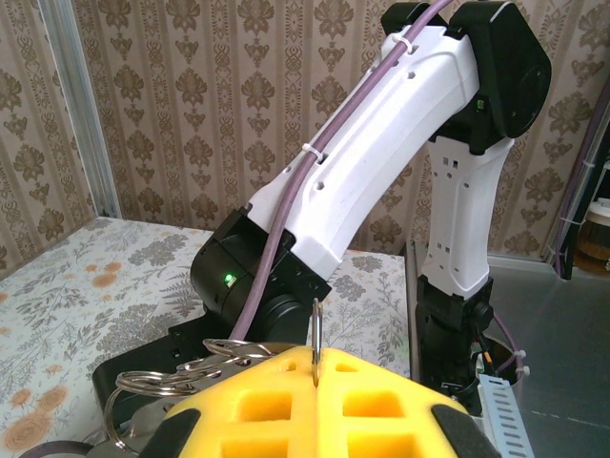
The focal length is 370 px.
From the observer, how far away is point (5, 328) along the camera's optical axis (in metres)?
0.55

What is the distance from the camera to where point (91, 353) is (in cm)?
51.6

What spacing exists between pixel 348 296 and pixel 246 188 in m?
0.35

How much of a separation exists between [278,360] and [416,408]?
0.105ft

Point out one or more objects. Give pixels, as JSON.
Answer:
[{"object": "keyring", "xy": [315, 329]}]

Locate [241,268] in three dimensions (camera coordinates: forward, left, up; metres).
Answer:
(0.226, 0.040, -0.024)

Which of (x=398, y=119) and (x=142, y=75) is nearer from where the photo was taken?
(x=398, y=119)

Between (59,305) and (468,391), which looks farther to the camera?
(59,305)

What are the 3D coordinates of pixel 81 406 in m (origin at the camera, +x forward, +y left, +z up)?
(0.444, 0.275, -0.214)

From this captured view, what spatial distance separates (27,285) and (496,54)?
0.76 metres

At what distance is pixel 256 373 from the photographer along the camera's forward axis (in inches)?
3.04

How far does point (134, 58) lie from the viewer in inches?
29.31

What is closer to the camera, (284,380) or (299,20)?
(284,380)

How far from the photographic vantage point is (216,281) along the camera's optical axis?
0.754 ft

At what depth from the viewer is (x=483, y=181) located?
1.124 feet

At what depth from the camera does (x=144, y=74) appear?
757 mm

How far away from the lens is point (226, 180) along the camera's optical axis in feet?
2.74

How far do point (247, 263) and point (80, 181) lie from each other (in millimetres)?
809
